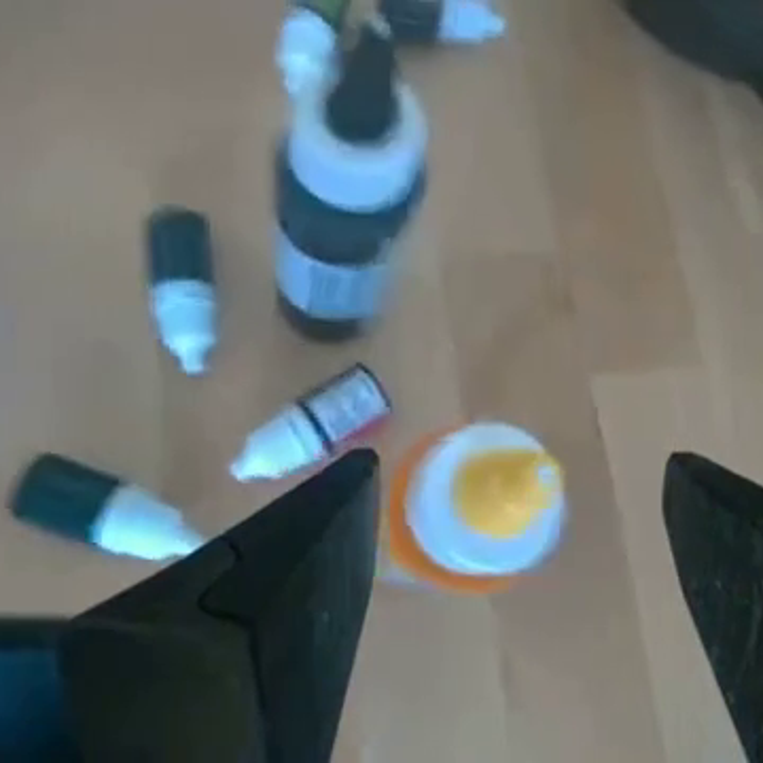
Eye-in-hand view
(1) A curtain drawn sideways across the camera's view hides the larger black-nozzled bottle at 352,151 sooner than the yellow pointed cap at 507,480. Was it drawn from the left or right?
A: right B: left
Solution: B
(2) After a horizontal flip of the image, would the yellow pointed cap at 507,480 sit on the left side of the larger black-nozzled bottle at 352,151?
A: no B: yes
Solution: B
